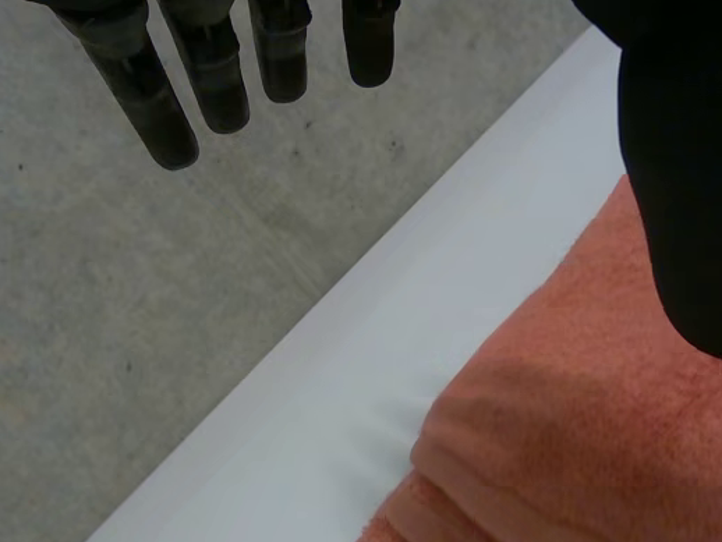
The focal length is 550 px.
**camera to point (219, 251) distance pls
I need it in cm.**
around 64.2 centimeters

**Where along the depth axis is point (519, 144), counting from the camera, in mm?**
around 618 millimeters

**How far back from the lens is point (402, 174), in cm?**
around 73.7 centimeters

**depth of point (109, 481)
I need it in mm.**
around 589 millimeters

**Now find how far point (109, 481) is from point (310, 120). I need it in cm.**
around 47.3 centimeters

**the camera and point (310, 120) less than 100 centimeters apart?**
yes

